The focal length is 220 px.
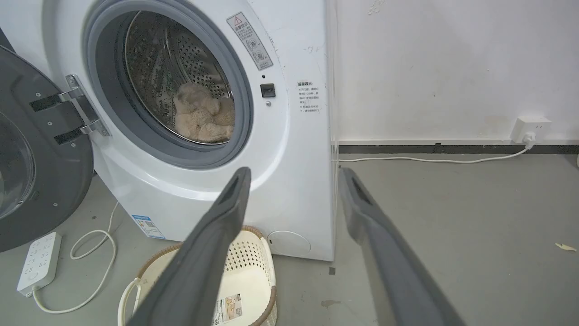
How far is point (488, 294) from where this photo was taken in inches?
18.91

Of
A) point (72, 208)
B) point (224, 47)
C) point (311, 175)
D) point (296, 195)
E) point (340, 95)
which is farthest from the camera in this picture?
point (340, 95)

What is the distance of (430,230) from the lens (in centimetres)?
63.4

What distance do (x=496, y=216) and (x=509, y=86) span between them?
0.439 m

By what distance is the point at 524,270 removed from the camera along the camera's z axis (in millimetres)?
502

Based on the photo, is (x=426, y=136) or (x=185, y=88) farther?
(x=426, y=136)

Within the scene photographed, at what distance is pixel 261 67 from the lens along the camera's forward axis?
338 millimetres

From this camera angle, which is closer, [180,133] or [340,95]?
[180,133]

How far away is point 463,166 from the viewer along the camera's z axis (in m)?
0.813

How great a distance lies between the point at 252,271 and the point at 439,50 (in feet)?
2.904

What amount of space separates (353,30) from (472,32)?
0.358 m

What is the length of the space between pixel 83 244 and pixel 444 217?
4.075ft

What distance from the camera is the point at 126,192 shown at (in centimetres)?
59.1

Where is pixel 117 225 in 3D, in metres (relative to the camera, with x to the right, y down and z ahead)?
(-0.652, 0.252, 0.837)

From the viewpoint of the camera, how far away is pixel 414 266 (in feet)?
0.209

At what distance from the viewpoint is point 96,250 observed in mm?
750

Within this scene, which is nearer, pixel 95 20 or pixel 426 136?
pixel 95 20

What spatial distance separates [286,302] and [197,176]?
374mm

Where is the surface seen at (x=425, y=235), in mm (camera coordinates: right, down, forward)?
(400, 217, 626)

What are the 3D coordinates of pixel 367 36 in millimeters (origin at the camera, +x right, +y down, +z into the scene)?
(262, -401, 713)

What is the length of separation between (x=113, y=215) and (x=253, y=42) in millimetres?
962

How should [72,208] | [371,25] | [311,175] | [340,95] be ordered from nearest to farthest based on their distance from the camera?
[311,175] → [72,208] → [371,25] → [340,95]

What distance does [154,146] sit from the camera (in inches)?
19.89
